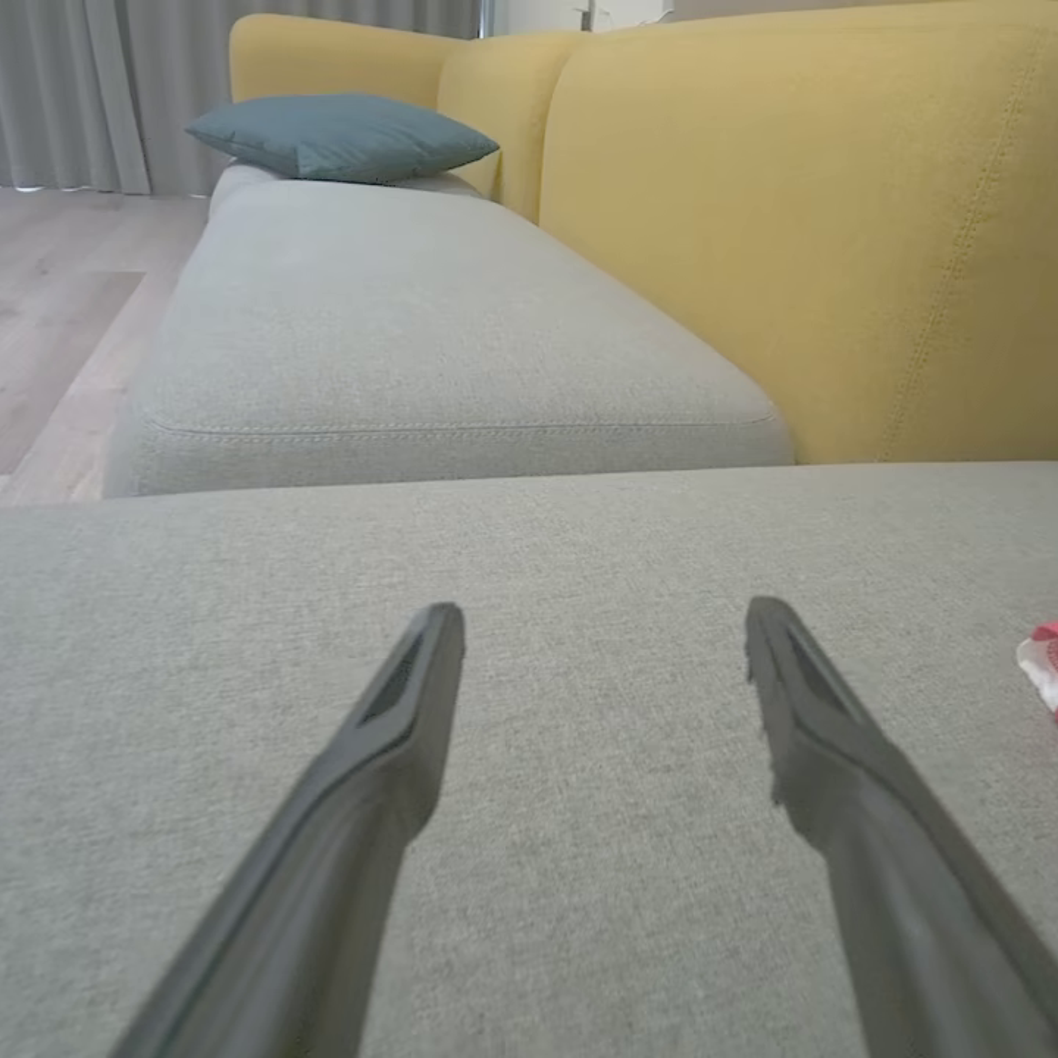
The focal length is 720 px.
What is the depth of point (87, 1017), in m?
0.144
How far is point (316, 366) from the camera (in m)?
0.538
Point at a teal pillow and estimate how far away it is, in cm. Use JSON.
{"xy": [315, 137], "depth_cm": 136.9}
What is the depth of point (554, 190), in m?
1.345
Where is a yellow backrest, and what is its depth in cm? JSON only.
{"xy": [902, 188], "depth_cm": 57.0}
